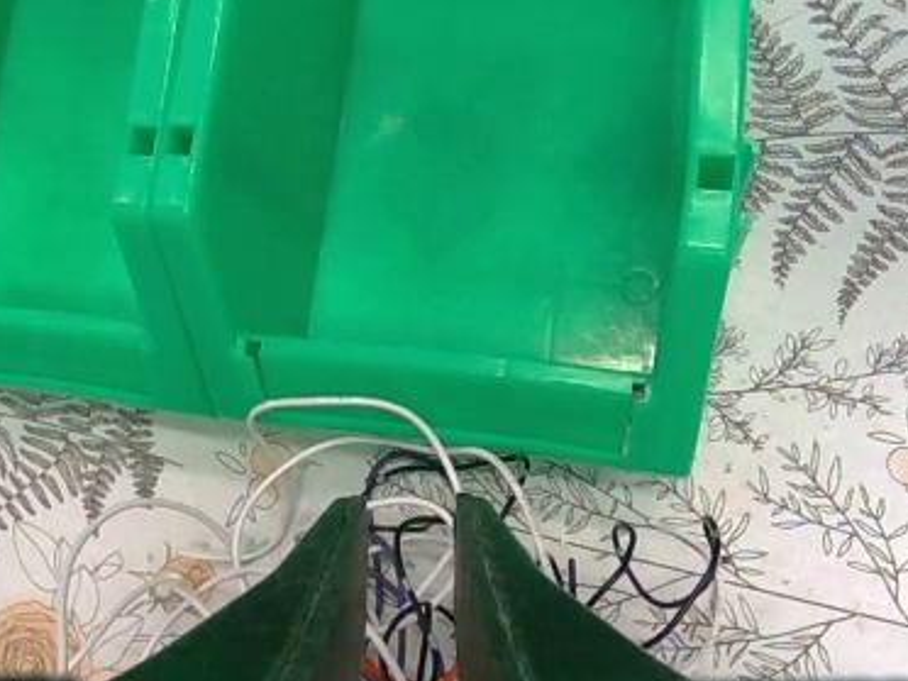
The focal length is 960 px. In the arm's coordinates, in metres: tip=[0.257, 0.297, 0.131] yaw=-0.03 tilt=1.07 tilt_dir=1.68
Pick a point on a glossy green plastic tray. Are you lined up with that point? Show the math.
Glossy green plastic tray: at (296, 96)
Where the gripper would land if lowered vertically: (521, 543)
Gap right in the picture ≈ -0.050 m
Gap up in the picture ≈ 0.114 m
Picture right, in the arm's axes = (cos(yaw), sin(yaw)) = (cos(-0.03), sin(-0.03)) = (1.000, -0.030)
Picture up, in the arm's axes = (-sin(yaw), cos(yaw)) = (0.030, 1.000)
Move = gap right × picture right + gap up × picture up = -0.050 × (1.000, -0.030) + 0.114 × (0.030, 1.000) = (-0.047, 0.116) m
Target = tip + move = (0.257, 0.297) + (-0.047, 0.116) = (0.210, 0.413) m
Length of the move = √((-0.047)² + 0.116²) = 0.125 m
Lined up (within 0.02 m)? 0.125 ≥ 0.02, so no
